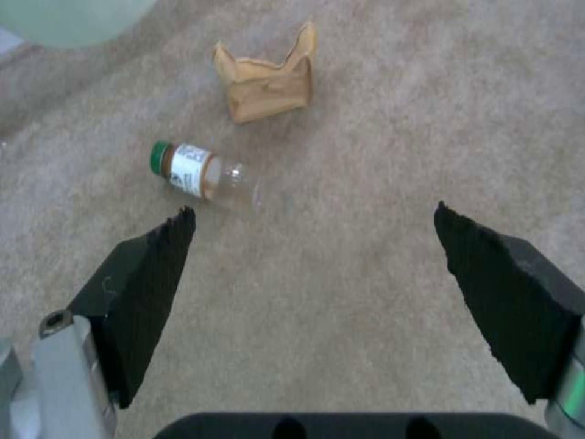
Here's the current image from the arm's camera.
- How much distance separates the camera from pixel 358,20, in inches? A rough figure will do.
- The distance from the camera to pixel 358,20 is 24 in.
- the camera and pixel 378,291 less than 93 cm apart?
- yes
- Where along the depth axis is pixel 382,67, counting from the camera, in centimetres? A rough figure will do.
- From the lens, pixel 382,67 is about 55 cm away.
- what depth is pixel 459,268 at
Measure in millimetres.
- Pixel 459,268 is at a depth of 111 mm.
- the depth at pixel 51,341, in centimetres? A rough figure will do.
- The distance between the lens and pixel 51,341 is 7 cm.
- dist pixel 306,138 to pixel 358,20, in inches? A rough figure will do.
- The real-world distance between pixel 306,138 and pixel 358,20 is approximately 10 in.
